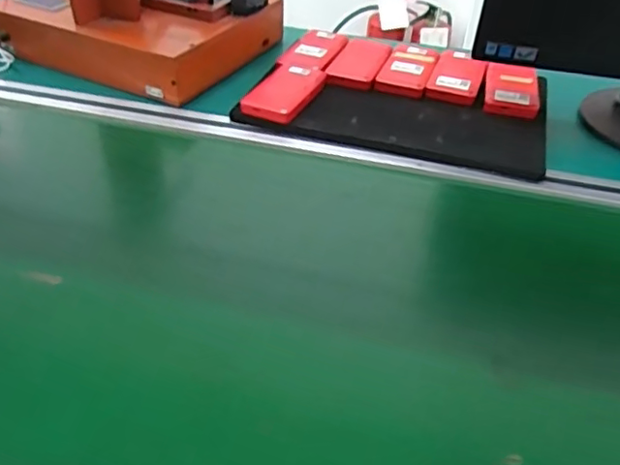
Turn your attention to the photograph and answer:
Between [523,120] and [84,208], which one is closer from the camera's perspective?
[523,120]

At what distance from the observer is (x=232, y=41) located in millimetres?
770

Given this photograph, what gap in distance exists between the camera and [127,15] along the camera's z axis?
0.767 m

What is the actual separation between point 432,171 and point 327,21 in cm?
159.5

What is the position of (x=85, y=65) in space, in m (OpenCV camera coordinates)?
(-0.298, -0.222, 0.771)

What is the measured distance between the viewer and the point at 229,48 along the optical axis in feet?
2.524

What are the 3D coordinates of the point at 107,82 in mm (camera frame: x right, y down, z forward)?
(-271, -200, 773)

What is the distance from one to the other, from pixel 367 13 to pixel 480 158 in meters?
1.636

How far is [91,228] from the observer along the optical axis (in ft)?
3.020

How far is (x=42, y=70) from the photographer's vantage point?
30.56 inches

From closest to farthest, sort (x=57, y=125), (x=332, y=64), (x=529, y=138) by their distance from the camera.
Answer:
(x=529, y=138) < (x=332, y=64) < (x=57, y=125)

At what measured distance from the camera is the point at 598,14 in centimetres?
67.5

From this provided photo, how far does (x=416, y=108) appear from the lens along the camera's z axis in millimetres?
704

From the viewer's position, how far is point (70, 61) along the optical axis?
0.788 metres

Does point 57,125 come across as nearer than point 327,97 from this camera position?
No

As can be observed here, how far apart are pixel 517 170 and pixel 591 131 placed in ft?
0.605

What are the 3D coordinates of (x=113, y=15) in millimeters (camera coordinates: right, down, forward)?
(-258, -284, 761)

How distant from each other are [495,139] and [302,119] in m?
0.221

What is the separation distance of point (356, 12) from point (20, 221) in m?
1.603

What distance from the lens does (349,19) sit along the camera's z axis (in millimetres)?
2107

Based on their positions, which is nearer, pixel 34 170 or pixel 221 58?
pixel 221 58

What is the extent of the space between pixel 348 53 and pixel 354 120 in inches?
6.50

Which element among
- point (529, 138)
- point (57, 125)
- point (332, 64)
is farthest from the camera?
point (57, 125)
